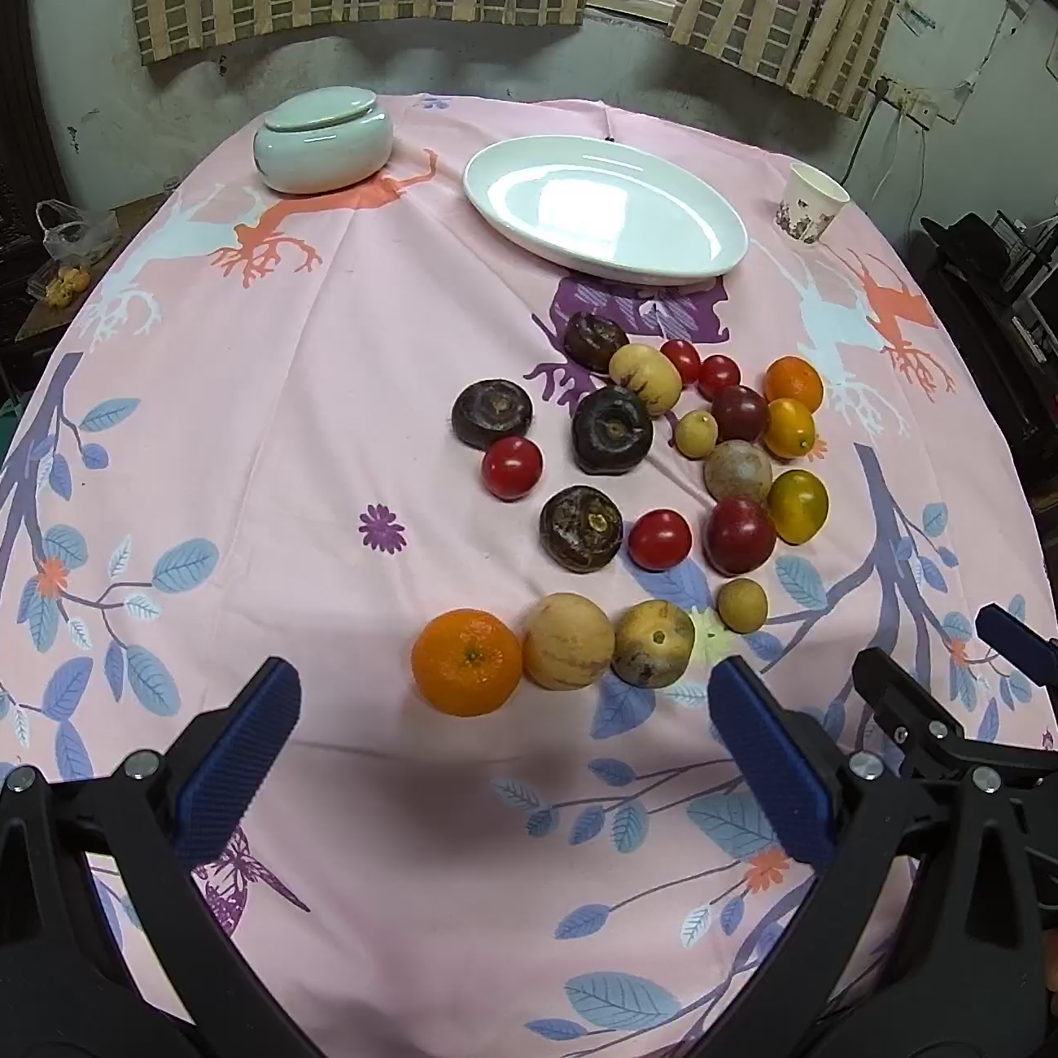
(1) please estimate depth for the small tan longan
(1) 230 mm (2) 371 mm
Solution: (1)
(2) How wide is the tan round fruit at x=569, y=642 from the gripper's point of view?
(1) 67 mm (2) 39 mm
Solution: (2)
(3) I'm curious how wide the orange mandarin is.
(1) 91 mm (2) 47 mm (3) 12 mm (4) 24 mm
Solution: (2)
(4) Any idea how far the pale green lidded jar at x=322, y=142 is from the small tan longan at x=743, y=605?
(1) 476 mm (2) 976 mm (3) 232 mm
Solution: (1)
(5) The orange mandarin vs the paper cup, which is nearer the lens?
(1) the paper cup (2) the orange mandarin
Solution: (2)
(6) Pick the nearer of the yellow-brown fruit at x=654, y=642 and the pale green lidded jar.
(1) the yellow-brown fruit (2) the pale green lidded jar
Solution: (1)
